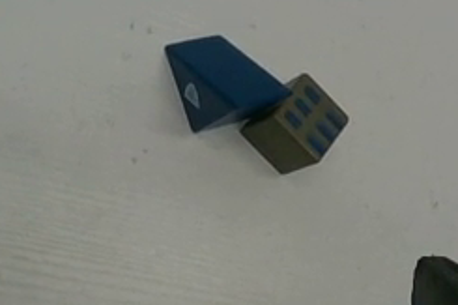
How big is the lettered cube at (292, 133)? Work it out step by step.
True size: about 3.8 cm
Edges: (266, 157), (329, 99)
Size in pixels = sqrt((329 - 266)^2 + (157 - 99)^2) = 86 px
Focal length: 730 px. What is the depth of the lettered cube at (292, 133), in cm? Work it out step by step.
Depth = focal length * true size / size in pixels = 730 * 3.8 / 86 = 32.3 cm
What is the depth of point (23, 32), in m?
0.293
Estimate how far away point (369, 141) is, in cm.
36.3
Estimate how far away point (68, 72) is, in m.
0.299
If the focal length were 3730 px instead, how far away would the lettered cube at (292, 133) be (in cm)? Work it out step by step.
Depth = focal length * true size / size in pixels = 3730 * 3.8 / 86 = 164.8 cm
